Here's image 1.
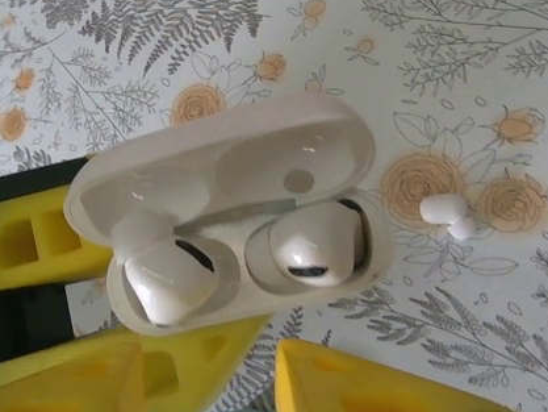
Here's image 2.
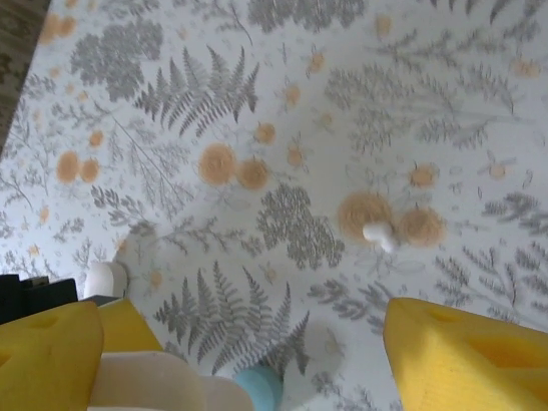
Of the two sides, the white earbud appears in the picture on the right.
